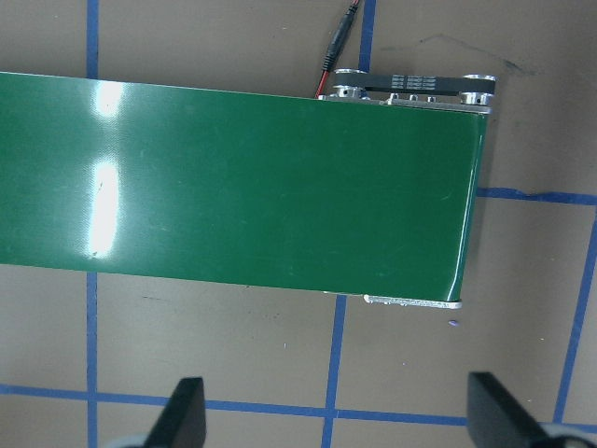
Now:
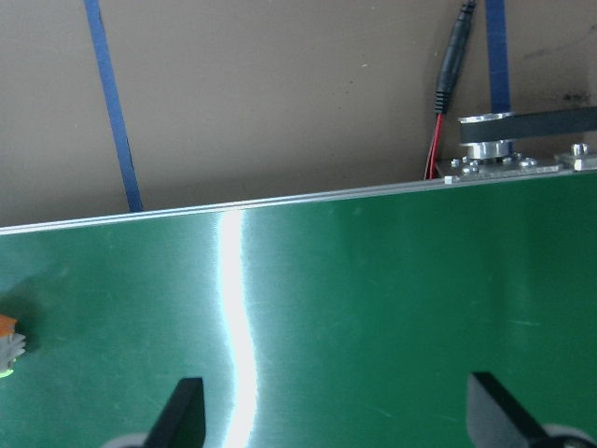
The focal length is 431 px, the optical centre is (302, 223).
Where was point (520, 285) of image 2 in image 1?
[351, 170]
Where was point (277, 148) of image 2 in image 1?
[213, 70]
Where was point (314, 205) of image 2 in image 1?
[236, 96]
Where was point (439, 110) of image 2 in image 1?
[325, 68]
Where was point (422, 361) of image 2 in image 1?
[286, 214]
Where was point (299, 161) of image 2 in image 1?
[228, 83]
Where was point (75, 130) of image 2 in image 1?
[54, 18]
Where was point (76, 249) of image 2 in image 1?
[50, 96]
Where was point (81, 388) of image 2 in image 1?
[23, 210]
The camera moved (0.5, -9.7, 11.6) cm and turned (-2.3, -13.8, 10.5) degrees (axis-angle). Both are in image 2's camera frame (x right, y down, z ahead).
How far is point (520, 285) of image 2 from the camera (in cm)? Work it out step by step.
Same point in image 1: (351, 170)
Lens distortion: small
Without the rotation = (351, 170) rotated by (2.3, 13.8, -10.5) degrees = (448, 130)
Parallax in y = 130 - 285 = -155 px
Pixels from centre = 130 - 223 = -93 px
Depth = (focal length * move down - pixels from centre * move ahead) / parallax = (431 * (-9.7) - (-93) * 11.6) / (-155) = (-4180.7 - (-1078.8)) / (-155) = -3101.9 / (-155) = 20.0 cm
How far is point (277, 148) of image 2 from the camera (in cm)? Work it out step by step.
Same point in image 1: (213, 70)
Lens distortion: small
Without the rotation = (213, 70) rotated by (2.3, 13.8, -10.5) degrees = (290, 64)
Parallax in y = 64 - 148 = -84 px
Pixels from centre = 64 - 223 = -159 px
Depth = (focal length * move down - pixels from centre * move ahead) / parallax = (431 * (-9.7) - (-159) * 11.6) / (-84) = (-4180.7 - (-1844.4)) / (-84) = -2336.3 / (-84) = 27.8 cm
